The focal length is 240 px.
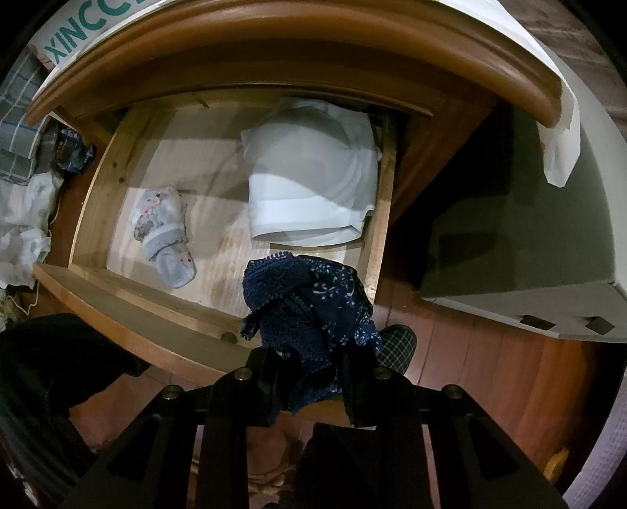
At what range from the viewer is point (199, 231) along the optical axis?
25.6 cm

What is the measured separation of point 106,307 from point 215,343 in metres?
0.100

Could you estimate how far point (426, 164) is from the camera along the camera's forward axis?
171mm

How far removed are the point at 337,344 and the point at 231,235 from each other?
0.639ft

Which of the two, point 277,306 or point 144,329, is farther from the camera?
point 144,329

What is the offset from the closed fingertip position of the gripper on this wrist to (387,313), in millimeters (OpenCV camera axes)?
(159, 67, 366)

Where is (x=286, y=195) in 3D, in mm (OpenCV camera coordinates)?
(-22, -57, 191)

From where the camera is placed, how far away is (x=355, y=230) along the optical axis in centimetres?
22.2

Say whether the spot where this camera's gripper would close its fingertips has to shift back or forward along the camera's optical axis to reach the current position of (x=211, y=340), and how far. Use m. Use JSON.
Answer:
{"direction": "forward", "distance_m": 0.034}

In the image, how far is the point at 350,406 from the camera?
0.071 m

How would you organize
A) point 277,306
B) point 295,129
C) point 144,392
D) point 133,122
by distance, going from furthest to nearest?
point 144,392 > point 133,122 > point 295,129 > point 277,306

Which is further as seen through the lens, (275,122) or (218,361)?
(275,122)

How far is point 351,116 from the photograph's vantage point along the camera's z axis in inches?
8.03

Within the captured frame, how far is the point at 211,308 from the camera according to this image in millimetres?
243

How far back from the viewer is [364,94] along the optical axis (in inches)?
4.70

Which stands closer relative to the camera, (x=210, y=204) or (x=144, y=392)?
(x=210, y=204)

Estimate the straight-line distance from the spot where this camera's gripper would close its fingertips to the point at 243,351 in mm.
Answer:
65

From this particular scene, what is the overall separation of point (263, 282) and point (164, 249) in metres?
0.199

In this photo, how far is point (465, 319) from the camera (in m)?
0.489

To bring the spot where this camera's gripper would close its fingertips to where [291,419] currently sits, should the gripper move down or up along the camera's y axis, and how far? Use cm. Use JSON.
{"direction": "down", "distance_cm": 31.3}

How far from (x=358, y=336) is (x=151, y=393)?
684 mm

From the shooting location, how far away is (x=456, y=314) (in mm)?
491

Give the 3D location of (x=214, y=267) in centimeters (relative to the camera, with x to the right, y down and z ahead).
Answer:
(-10.7, 0.3, 25.0)

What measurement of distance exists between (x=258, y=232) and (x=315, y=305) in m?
0.124

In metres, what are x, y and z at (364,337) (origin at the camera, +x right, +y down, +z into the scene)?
(0.023, 0.033, 0.104)

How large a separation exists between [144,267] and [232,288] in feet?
0.430

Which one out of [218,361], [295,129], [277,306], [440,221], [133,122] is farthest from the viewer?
[440,221]
